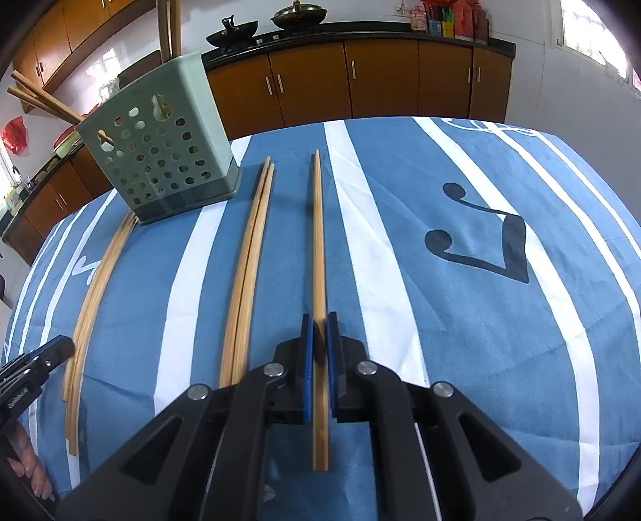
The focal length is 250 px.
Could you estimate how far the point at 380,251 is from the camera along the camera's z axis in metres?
0.15

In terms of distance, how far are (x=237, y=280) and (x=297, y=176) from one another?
0.395 ft

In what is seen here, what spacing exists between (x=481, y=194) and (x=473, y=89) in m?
1.53

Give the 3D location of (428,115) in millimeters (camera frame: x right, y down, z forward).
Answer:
(656, -876, 1183)

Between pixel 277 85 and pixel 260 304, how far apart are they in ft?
4.11

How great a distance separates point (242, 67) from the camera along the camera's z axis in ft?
2.89

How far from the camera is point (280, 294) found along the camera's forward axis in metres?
0.15

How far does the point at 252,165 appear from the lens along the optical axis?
0.25 meters

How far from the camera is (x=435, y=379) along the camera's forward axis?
4.02 inches

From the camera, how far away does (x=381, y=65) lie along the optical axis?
94.8 centimetres

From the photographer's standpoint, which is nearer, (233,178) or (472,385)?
(472,385)

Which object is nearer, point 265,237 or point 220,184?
point 265,237

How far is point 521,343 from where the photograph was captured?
0.10m

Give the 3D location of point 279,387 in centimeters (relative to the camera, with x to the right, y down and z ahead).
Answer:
(-1.3, 4.1, 7.2)

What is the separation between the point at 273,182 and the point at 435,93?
142.2 centimetres

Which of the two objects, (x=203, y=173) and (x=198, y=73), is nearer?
(x=198, y=73)

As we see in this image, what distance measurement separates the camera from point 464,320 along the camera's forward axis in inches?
4.62

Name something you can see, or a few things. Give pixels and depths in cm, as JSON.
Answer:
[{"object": "lone chopstick", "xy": [317, 249], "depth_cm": 16.0}]
